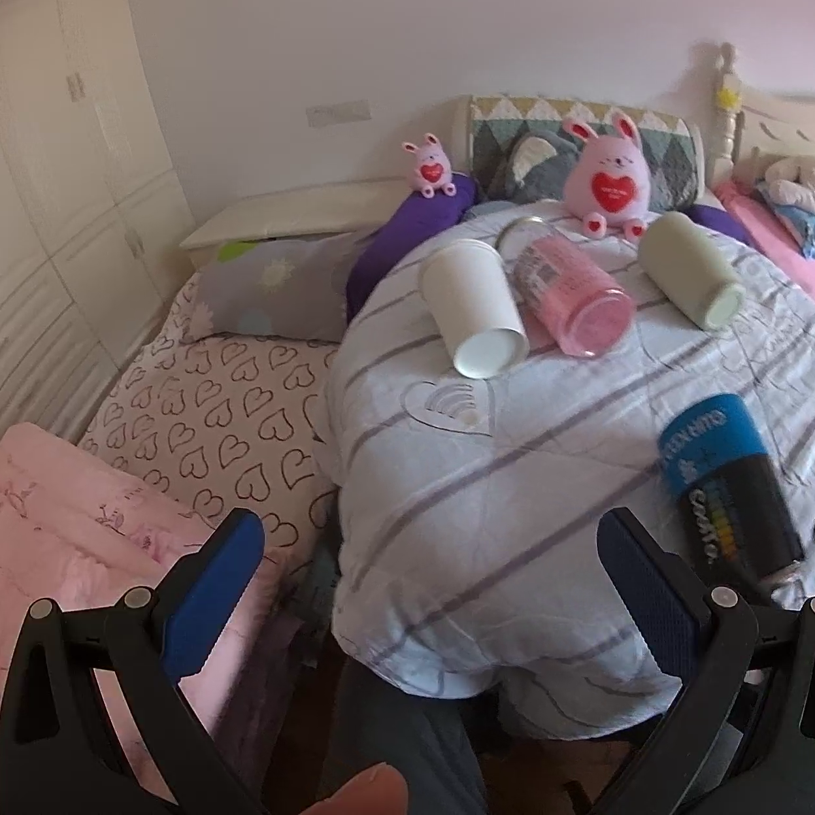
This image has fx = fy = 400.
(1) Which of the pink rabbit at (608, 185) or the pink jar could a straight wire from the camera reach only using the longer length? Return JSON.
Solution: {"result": "the pink rabbit"}
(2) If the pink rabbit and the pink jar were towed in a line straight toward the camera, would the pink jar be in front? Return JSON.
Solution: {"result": "yes"}
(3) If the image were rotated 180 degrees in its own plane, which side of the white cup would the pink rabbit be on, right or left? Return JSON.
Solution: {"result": "left"}
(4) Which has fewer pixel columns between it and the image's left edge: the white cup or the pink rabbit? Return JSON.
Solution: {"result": "the white cup"}
